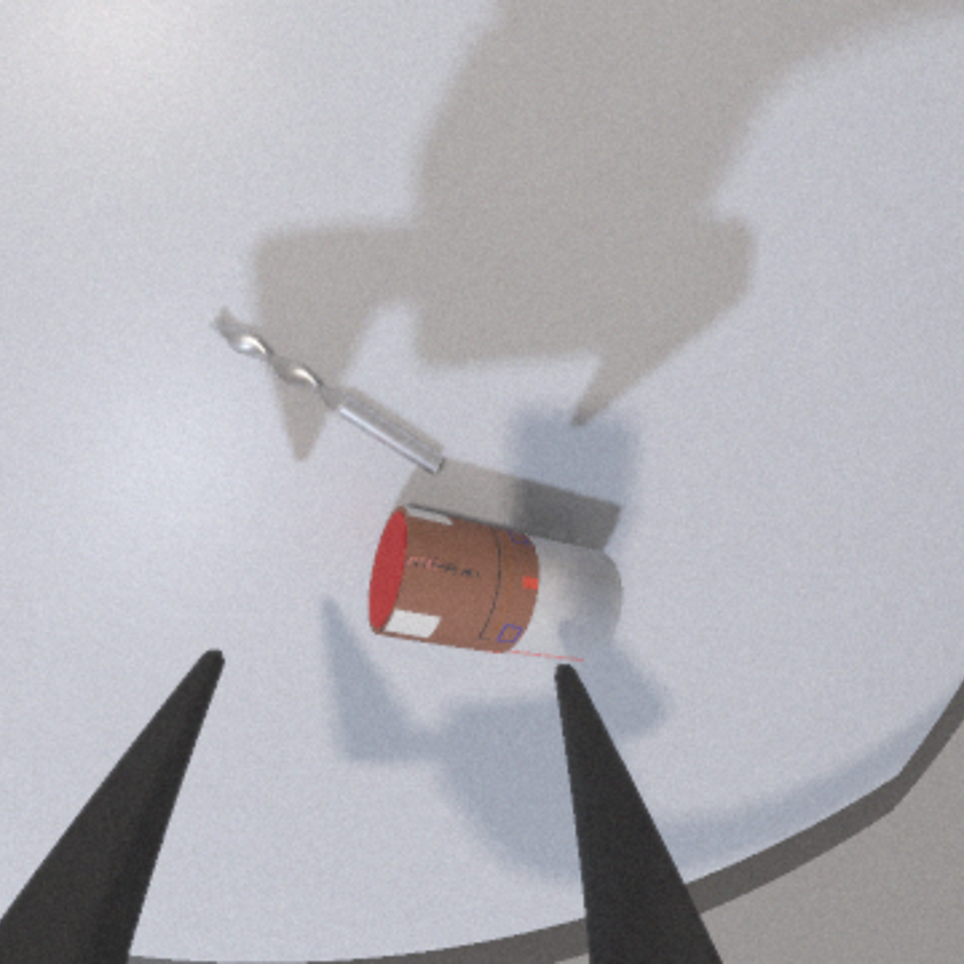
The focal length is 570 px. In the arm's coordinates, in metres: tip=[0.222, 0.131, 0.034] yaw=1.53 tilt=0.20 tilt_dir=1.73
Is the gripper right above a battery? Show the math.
Battery: at (491, 590)
Going straight down, the gripper lands at: (365, 519)
Offset right in the picture ≈ 0.027 m
Offset up in the picture ≈ -0.004 m
Picture right, in the arm's axes = (cos(yaw), sin(yaw)) = (cos(1.53), sin(1.53)) = (0.041, 0.999)
Picture up, in the arm's axes = (-sin(yaw), cos(yaw)) = (-0.999, 0.041)
Move = offset right * picture right + offset up * picture up = 0.027 * (0.041, 0.999) + (-0.004) * (-0.999, 0.041) = (0.005, 0.027) m
Goal = tip + move = (0.222, 0.131) + (0.005, 0.027) = (0.227, 0.158) m
Length of the move = sqrt(0.005^2 + 0.027^2) = 0.027 m
Lined up (within 0.02 m)? 0.027 >= 0.02, so no
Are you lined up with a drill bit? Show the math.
Drill bit: at (330, 397)
Going straight down, the gripper lands at: (365, 519)
Offset right in the picture ≈ -0.007 m
Offset up in the picture ≈ 0.036 m
Picture right, in the arm's axes = (cos(yaw), sin(yaw)) = (cos(1.53), sin(1.53)) = (0.041, 0.999)
Picture up, in the arm's axes = (-sin(yaw), cos(yaw)) = (-0.999, 0.041)
Move = offset right * picture right + offset up * picture up = -0.007 * (0.041, 0.999) + 0.036 * (-0.999, 0.041) = (-0.036, -0.006) m
Goal = tip + move = (0.222, 0.131) + (-0.036, -0.006) = (0.186, 0.125) m
Length of the move = sqrt((-0.036)^2 + (-0.006)^2) = 0.036 m
Lined up (within 0.02 m)? 0.036 >= 0.02, so no
